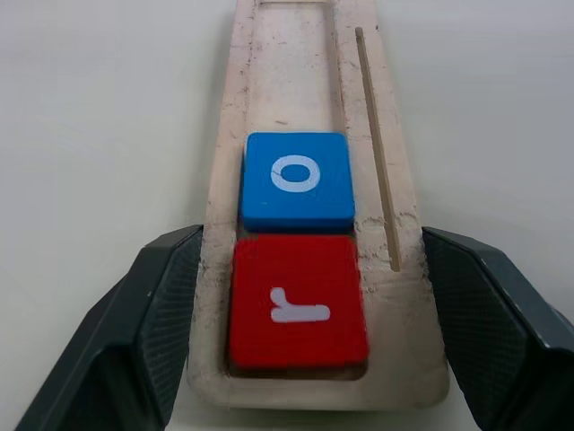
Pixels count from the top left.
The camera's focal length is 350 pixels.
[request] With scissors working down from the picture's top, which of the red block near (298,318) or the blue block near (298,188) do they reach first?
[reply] The blue block
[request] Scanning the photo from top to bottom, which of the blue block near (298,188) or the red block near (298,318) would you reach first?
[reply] The blue block
